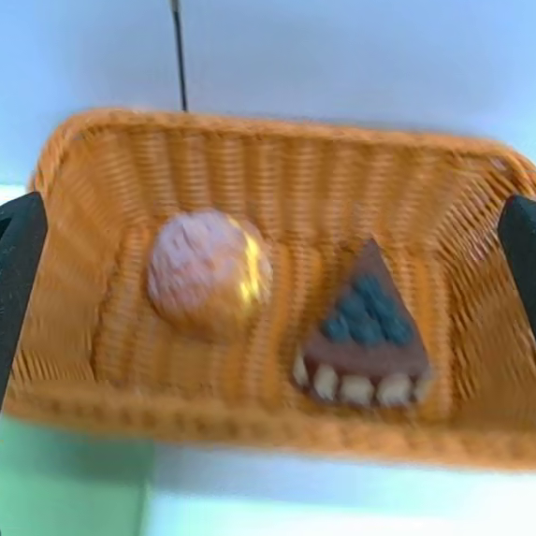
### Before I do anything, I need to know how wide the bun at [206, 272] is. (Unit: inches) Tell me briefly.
2.9 inches, roughly.

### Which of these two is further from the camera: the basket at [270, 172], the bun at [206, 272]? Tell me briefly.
The more distant is the basket.

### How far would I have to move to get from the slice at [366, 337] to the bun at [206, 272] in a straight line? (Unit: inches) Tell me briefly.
I get 3.7 inches.

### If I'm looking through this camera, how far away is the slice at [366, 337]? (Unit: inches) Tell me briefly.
About 12.7 inches.

